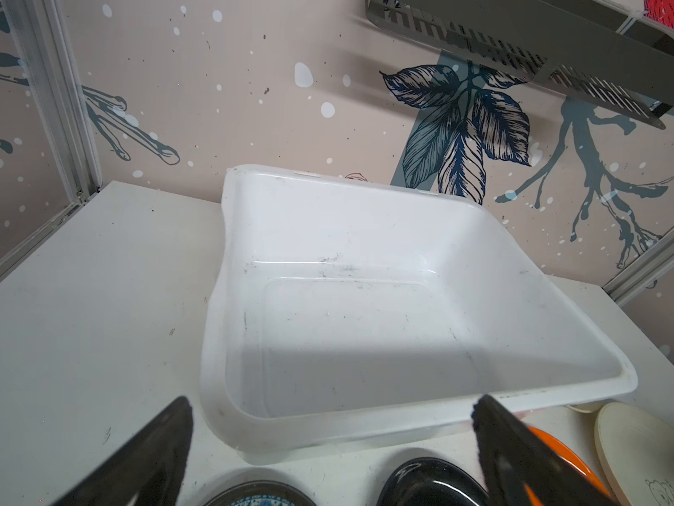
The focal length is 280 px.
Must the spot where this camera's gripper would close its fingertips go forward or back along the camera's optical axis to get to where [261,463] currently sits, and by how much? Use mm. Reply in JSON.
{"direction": "forward", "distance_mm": 180}

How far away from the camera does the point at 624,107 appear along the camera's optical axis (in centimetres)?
34.8

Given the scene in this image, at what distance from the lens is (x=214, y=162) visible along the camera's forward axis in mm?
512

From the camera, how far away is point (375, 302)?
0.466 m

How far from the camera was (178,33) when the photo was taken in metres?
0.397

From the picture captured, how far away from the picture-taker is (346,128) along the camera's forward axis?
492mm

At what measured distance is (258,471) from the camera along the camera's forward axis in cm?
27.1

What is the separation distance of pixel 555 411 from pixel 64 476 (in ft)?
1.887

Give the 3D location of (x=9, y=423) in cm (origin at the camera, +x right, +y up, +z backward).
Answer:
(-28.7, -14.0, -24.6)

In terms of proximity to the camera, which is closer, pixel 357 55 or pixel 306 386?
pixel 306 386

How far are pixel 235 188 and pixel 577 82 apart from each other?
43.6 cm

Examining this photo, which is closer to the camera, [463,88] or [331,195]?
[331,195]

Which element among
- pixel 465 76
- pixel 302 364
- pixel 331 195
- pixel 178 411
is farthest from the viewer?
pixel 465 76

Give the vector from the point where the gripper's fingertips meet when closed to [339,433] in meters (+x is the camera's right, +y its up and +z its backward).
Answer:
(0.004, -0.058, -0.088)

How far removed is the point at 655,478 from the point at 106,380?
0.686 m

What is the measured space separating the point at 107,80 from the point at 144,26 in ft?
0.336

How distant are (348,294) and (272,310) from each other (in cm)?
12.6

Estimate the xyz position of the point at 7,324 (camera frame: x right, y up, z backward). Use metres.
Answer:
(-0.354, -0.071, -0.298)

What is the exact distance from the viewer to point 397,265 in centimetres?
52.5

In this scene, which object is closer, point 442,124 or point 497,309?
point 497,309

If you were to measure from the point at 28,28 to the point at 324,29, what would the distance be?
0.387 metres

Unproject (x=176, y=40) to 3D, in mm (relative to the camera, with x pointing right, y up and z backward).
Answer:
(-234, 288, -402)

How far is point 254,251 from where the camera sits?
17.44 inches

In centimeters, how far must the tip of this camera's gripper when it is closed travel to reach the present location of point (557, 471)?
6.0

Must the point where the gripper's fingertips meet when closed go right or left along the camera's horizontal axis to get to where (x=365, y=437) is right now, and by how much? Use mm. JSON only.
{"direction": "right", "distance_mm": 21}

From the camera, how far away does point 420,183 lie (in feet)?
1.846

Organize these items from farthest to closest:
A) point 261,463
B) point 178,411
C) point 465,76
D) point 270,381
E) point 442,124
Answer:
1. point 442,124
2. point 465,76
3. point 270,381
4. point 261,463
5. point 178,411
